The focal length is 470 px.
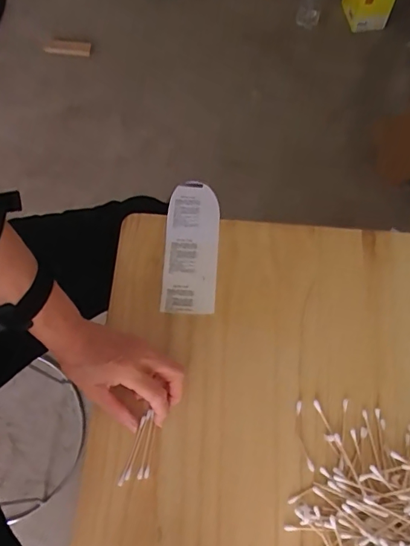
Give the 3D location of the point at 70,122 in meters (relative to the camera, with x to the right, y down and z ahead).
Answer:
(-0.356, -0.397, 1.256)

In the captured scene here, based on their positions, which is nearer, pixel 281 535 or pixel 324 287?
pixel 281 535

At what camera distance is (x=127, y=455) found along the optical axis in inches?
18.02

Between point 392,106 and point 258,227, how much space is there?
0.831 meters

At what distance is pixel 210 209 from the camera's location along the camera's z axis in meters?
0.564

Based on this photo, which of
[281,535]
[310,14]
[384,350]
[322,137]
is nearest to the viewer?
[281,535]

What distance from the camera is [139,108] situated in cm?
127.5

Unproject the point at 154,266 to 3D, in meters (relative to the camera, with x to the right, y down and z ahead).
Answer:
(-0.059, -0.006, 0.539)

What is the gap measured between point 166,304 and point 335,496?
260 mm

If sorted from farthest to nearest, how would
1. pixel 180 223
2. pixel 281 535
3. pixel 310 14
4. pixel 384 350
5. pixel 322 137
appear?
1. pixel 310 14
2. pixel 322 137
3. pixel 180 223
4. pixel 384 350
5. pixel 281 535

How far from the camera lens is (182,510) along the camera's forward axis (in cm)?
43.9

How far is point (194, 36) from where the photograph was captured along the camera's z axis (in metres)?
1.277

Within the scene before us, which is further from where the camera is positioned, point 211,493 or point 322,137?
point 322,137

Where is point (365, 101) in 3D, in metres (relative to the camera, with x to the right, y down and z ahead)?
(0.404, -0.430, 1.209)

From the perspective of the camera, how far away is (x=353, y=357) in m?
0.495

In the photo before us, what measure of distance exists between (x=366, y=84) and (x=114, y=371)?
105.9 centimetres

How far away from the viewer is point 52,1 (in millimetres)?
1385

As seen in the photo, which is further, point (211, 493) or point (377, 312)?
point (377, 312)

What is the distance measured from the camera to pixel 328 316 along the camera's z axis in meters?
0.518

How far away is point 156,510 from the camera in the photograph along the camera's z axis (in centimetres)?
44.0

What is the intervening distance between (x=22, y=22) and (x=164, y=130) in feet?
1.951

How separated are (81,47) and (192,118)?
0.387m

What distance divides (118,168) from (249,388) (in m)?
0.887
